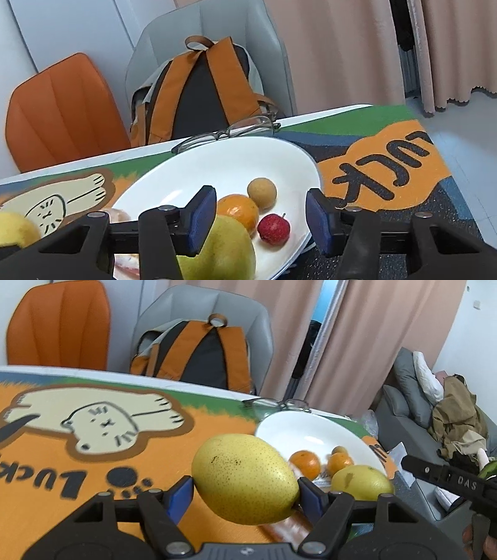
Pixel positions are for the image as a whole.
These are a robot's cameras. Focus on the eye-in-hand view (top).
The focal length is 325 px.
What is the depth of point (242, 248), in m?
0.18
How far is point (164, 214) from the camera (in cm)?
9.4
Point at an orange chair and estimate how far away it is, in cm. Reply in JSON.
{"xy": [64, 111], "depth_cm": 103.1}
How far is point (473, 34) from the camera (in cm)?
131.6
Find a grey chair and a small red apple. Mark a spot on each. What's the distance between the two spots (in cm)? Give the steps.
Grey chair: at (215, 25), depth ~ 80.2 cm
Small red apple: at (273, 228), depth ~ 22.6 cm
Gap across the image ~ 33.6 cm
Depth gap = 80.2 - 22.6 = 57.6 cm
Total distance = sqrt(gap across the image**2 + depth gap**2) = sqrt(33.6**2 + 57.6**2) = 66.7 cm
